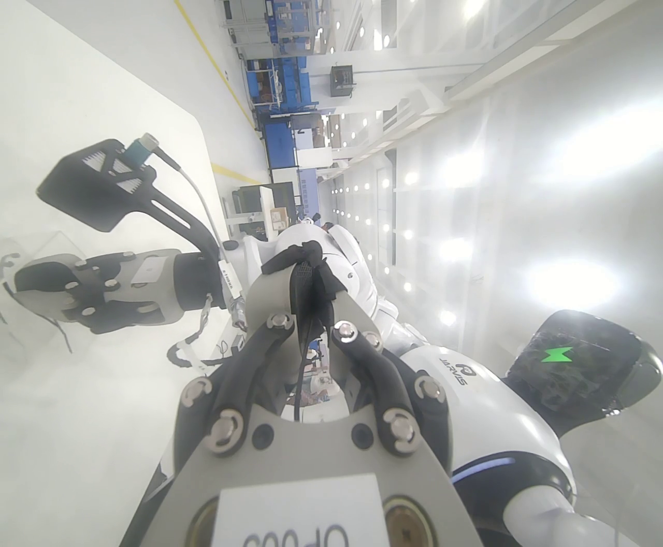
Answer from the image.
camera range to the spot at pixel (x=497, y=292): 404.6cm
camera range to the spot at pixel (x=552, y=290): 337.0cm
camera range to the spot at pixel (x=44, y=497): 21.6cm
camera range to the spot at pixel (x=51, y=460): 22.4cm
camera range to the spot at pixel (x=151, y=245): 41.3cm
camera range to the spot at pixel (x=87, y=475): 25.4cm
